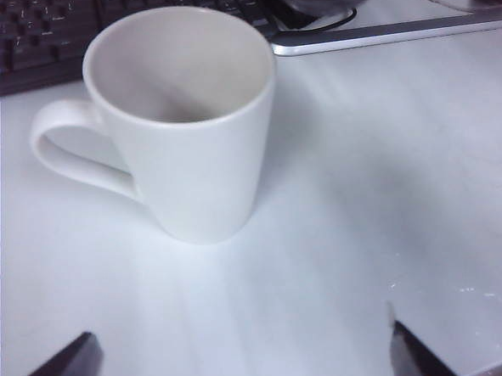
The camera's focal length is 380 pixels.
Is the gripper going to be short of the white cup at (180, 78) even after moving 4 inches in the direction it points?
Yes
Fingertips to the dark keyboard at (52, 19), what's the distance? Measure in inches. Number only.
13.9
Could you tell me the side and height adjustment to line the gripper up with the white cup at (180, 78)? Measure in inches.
1.9 left and 1.0 up
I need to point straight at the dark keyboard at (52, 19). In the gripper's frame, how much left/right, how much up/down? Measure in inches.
7.5 left and 1.7 up
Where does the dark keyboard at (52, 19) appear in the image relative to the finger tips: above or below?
Above
